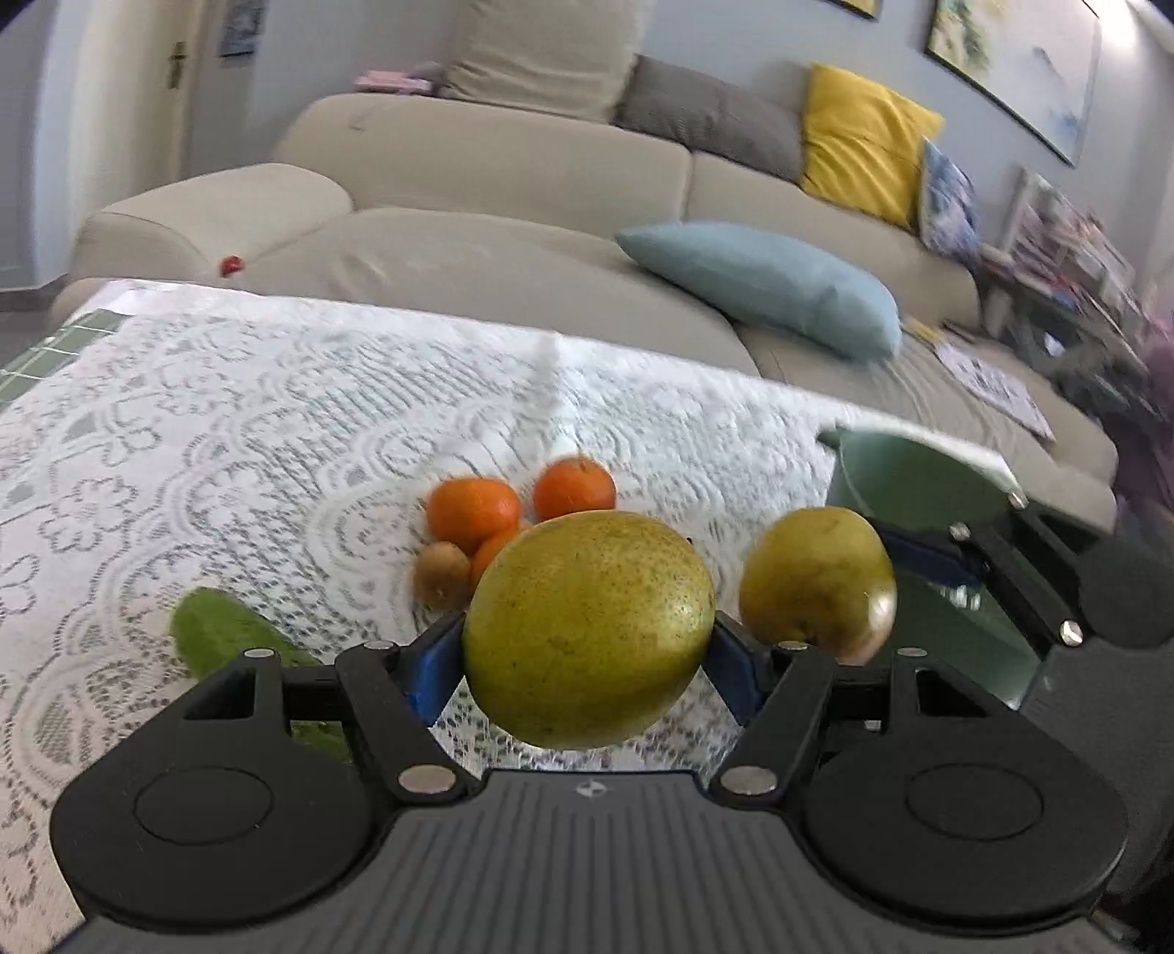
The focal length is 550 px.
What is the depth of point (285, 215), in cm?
75.7
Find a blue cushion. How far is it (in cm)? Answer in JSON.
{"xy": [768, 279], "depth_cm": 71.7}
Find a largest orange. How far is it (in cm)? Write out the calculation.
Position in the image: (470, 511)
Endpoints: (433, 534), (508, 485)
Size in pixels = √((508 − 433)² + (534 − 485)²) = 90 px
Actual size ≈ 4.3 cm
Depth = focal length × actual size ÷ size in pixels = 550 × 4.3 ÷ 90 = 26.3 cm
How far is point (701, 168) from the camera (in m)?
1.13
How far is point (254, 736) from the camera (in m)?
0.06
